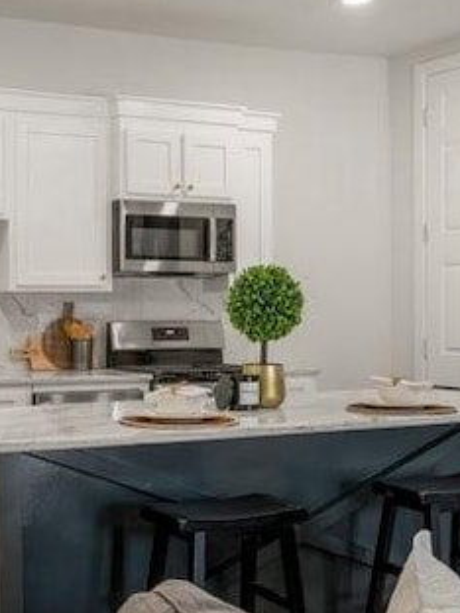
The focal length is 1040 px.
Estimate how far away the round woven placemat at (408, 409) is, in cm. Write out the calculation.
Edges: (346, 408), (457, 410)
Actual size ≈ 37.5 cm
Size in pixels = √((457 - 346)² + (410 - 408)²) = 111 px
Depth = focal length · actual size / size in pixels = 1040 · 37.5 / 111 = 351.4 cm
